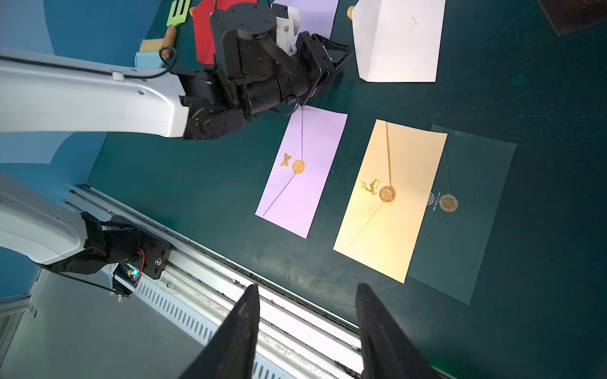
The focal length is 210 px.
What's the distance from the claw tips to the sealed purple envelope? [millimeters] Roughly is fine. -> I'd put it at 306 mm.
